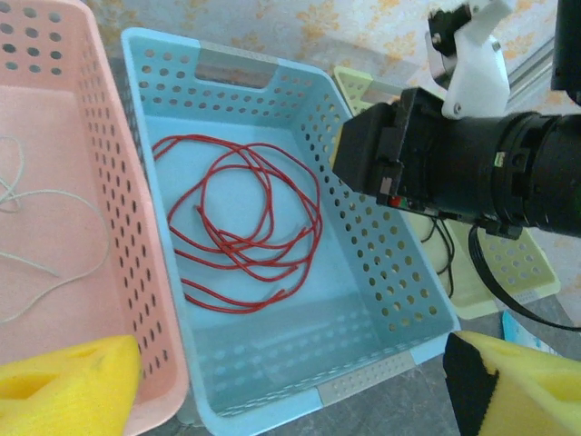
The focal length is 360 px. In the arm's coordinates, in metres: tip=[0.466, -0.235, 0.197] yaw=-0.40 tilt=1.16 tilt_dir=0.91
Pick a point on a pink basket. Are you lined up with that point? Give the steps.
Pink basket: pixel (61, 108)
Where the gripper would land, going straight down: (187, 406)
Error right in the image ≈ -0.125 m
Error up in the image ≈ 0.224 m
Image right, in the arm's axes = (cos(yaw), sin(yaw)) = (cos(-0.40), sin(-0.40)) = (0.921, -0.389)
Image up, in the arm's axes = (-sin(yaw), cos(yaw)) = (0.389, 0.921)
Move = error right * image right + error up * image up = -0.125 * (0.921, -0.389) + 0.224 * (0.389, 0.921) = (-0.028, 0.255) m
Target = tip + move = (0.466, -0.235) + (-0.028, 0.255) = (0.438, 0.020) m
Distance to move = sqrt((-0.028)^2 + 0.255^2) = 0.257 m
Lined up (within 0.02 m)? 0.257 >= 0.02, so no
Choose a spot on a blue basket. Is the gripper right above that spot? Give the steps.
Blue basket: pixel (369, 315)
Where the gripper would land, going straight down: (187, 406)
Error right in the image ≈ 0.181 m
Error up in the image ≈ 0.101 m
Image right, in the arm's axes = (cos(yaw), sin(yaw)) = (cos(-0.40), sin(-0.40)) = (0.921, -0.389)
Image up, in the arm's axes = (-sin(yaw), cos(yaw)) = (0.389, 0.921)
Move = error right * image right + error up * image up = 0.181 * (0.921, -0.389) + 0.101 * (0.389, 0.921) = (0.206, 0.023) m
Target = tip + move = (0.466, -0.235) + (0.206, 0.023) = (0.672, -0.212) m
Distance to move = sqrt(0.206^2 + 0.023^2) = 0.207 m
Lined up (within 0.02 m)? 0.207 >= 0.02, so no
